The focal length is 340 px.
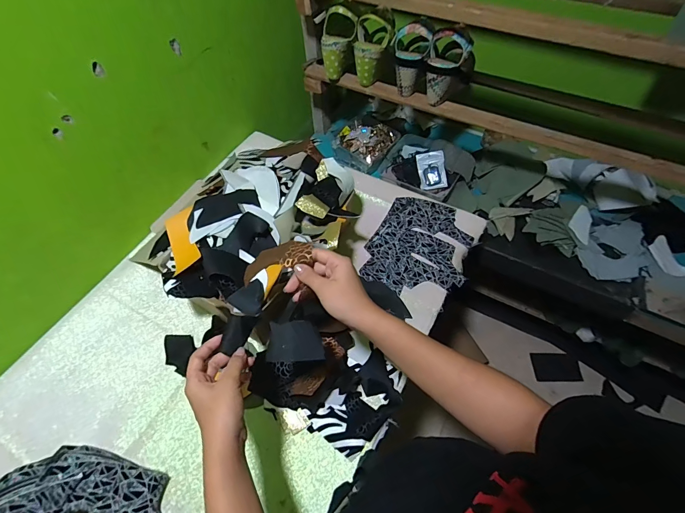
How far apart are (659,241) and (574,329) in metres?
0.392

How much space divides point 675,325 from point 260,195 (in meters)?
0.893

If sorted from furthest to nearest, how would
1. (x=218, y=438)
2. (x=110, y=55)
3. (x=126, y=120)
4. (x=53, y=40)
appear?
(x=126, y=120) > (x=110, y=55) > (x=53, y=40) > (x=218, y=438)

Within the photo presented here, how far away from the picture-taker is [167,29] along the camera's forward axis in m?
0.586

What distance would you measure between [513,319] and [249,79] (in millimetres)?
1293

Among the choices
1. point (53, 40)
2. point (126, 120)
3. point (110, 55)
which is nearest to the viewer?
point (53, 40)

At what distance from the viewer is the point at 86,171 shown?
0.568 m

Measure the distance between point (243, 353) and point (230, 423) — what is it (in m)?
0.087

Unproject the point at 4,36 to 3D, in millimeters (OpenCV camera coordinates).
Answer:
(-414, -270, 422)

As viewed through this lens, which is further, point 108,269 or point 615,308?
point 615,308

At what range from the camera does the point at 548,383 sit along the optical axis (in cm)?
127.0

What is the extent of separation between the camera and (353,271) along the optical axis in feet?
1.340

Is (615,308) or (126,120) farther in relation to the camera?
(615,308)

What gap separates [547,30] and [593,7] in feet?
0.267

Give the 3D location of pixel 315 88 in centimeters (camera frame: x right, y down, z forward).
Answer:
(-6.9, -42.9, 87.9)

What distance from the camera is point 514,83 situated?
2.999 ft

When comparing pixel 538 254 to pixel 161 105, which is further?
pixel 538 254

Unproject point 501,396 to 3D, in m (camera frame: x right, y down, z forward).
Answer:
(0.160, 0.141, 0.348)

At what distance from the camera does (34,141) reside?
492 mm

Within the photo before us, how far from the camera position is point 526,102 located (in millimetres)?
944

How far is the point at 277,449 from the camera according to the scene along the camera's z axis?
52.2 centimetres

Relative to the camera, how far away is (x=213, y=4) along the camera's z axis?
2.135 ft

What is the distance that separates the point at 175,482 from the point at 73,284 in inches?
15.99
